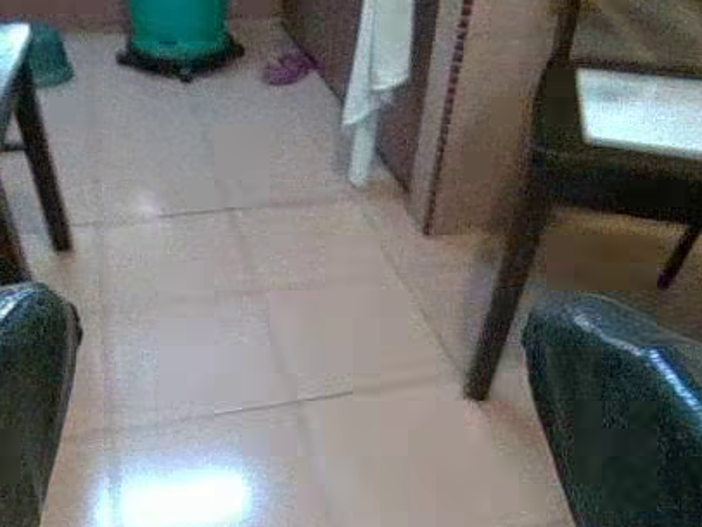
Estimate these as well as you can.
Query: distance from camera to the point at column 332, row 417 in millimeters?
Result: 1025 mm
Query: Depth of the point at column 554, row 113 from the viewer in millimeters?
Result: 930 mm
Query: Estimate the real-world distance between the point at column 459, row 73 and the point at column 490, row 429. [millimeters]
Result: 602 mm
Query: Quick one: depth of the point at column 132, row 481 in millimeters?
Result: 913 mm
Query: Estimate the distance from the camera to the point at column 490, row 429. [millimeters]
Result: 1031 mm
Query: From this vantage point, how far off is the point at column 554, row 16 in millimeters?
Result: 1219 mm
